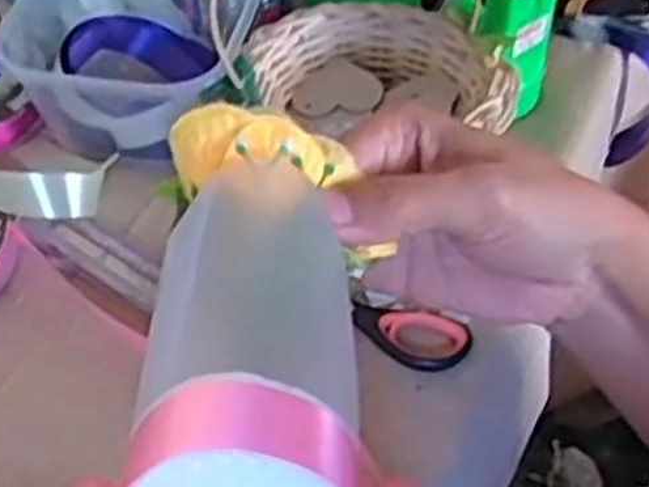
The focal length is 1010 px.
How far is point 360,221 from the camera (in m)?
0.304

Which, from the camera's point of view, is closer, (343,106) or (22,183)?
(22,183)

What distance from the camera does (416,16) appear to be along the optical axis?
1.676 feet

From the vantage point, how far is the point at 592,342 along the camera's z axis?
1.213 feet

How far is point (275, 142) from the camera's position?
0.305 meters

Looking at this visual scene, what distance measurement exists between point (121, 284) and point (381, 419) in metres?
0.132

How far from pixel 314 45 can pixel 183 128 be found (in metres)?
0.228

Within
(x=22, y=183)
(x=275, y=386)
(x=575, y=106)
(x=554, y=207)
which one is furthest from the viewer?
(x=575, y=106)

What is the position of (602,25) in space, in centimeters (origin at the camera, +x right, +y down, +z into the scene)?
(16.1, -12.6, 58.9)

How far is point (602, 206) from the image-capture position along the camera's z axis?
1.126 ft

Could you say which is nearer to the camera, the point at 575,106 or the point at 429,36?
the point at 429,36

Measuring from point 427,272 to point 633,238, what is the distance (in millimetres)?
72

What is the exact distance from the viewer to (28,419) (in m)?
0.403

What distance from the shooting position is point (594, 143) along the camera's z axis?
557 mm

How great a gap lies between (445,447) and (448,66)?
0.657 feet

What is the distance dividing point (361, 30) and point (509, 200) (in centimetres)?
22.8

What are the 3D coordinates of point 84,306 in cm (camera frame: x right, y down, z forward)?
(-10.5, 2.8, 43.8)

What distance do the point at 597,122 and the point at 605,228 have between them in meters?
0.238

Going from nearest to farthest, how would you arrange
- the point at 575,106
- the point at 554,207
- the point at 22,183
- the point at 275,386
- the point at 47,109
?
the point at 275,386, the point at 554,207, the point at 22,183, the point at 47,109, the point at 575,106

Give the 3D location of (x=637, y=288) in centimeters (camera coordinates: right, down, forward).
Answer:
(11.0, 1.6, 35.6)

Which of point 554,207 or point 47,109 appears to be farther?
point 47,109

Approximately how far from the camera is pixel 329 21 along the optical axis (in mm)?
518

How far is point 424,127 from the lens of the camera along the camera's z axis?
1.117 ft
